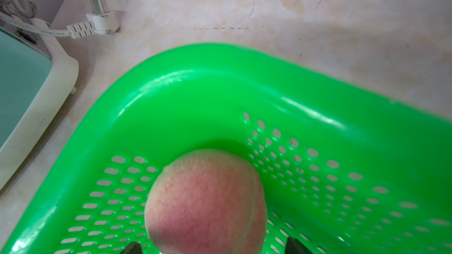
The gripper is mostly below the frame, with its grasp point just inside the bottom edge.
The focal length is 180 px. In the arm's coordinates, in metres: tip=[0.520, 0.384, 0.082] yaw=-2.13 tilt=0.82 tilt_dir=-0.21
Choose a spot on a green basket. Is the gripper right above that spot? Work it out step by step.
Green basket: at (395, 162)
Going straight down, the gripper lands at: (214, 251)
Gap right in the image: about 0.068 m
Gap up in the image: about 0.032 m
Image right, in the arm's axes = (cos(yaw), sin(yaw)) = (cos(-2.13), sin(-2.13)) = (-0.531, -0.848)
Image up, in the arm's axes = (-sin(yaw), cos(yaw)) = (0.848, -0.531)
Move = gap right * image right + gap up * image up = 0.068 * (-0.531, -0.848) + 0.032 * (0.848, -0.531) = (-0.009, -0.075) m
Goal = tip + move = (0.520, 0.384) + (-0.009, -0.075) = (0.511, 0.309) m
Distance to move = sqrt((-0.009)^2 + (-0.075)^2) = 0.076 m
Lined up (within 0.02 m)? 0.076 >= 0.02, so no
